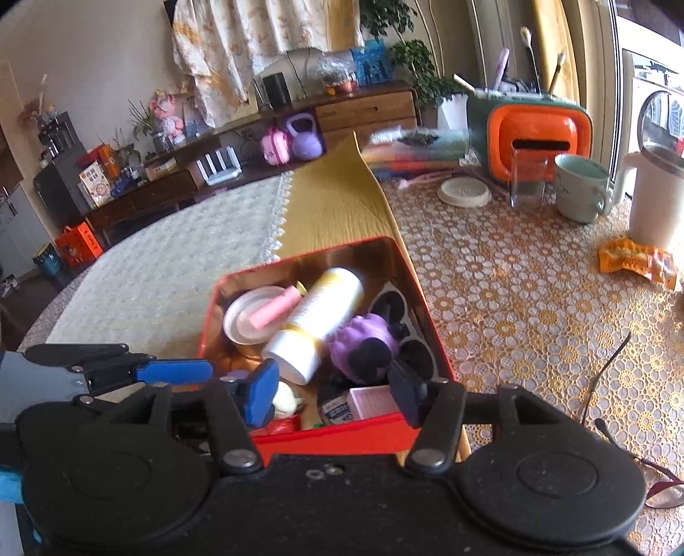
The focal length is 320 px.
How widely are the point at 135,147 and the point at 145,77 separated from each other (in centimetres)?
55.9

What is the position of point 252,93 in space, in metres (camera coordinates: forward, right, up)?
(1.575, -0.496, 1.176)

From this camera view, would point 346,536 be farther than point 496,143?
No

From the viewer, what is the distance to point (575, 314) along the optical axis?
24.6cm

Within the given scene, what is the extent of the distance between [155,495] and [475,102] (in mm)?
547

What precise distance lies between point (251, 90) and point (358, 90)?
63.1 cm

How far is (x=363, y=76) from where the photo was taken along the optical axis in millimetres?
1516

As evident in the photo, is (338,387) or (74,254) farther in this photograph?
(74,254)

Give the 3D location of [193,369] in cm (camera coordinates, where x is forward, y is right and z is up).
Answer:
(19.9, -9.8, -5.3)

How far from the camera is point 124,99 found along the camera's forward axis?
1581 millimetres

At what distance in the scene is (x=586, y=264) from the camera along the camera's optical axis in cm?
28.4

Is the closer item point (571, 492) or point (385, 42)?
point (571, 492)

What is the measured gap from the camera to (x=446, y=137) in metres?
0.485

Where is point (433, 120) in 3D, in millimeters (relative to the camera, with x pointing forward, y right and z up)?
(1401, 497, 870)

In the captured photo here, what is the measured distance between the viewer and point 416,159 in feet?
1.613

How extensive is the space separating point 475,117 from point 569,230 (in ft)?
0.754

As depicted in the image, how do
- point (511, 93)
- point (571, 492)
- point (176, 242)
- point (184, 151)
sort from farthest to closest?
point (184, 151), point (176, 242), point (511, 93), point (571, 492)

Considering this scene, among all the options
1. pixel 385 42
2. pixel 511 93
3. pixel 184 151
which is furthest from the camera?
pixel 184 151

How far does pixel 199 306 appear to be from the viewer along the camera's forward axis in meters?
0.388

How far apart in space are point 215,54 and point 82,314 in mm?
1681

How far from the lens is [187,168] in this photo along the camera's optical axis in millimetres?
1686

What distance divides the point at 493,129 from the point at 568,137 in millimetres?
126

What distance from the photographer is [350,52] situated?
4.633 feet
